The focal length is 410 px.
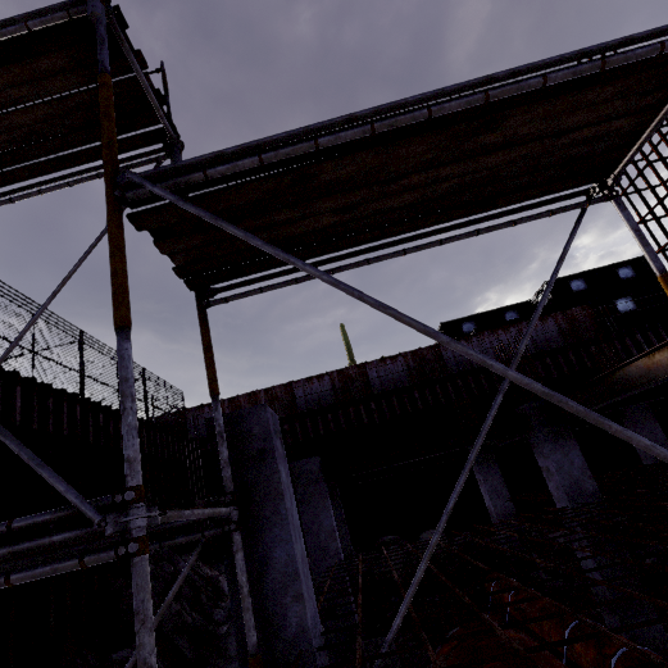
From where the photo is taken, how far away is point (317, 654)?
312 centimetres

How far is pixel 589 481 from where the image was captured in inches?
315

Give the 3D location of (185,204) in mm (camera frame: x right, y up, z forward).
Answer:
(-869, 747, 2361)

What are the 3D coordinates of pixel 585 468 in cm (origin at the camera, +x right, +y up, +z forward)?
(478, -260, 809)

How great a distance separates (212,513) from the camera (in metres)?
2.66

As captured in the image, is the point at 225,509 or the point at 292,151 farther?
the point at 225,509

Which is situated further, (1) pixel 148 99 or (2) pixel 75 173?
(2) pixel 75 173

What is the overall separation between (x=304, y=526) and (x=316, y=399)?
13.3 m

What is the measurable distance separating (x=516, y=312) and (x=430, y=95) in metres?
27.5

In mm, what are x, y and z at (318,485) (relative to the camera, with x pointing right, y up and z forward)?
(-334, -3085, 8205)

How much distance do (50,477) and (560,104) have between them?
3.86 metres

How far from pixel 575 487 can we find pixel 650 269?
23477 millimetres

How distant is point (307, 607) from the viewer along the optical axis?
3.21 meters

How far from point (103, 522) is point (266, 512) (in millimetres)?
1902

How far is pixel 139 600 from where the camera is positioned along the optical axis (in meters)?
1.63

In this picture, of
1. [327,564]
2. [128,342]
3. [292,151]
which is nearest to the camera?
[128,342]

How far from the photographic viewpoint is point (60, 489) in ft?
5.86

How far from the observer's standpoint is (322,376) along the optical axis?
21675 mm

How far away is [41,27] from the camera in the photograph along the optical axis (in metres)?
3.26

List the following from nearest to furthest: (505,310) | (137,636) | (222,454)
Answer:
(137,636), (222,454), (505,310)

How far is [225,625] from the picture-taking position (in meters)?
10.3

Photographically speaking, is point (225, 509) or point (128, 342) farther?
point (225, 509)

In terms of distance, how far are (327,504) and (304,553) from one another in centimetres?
452
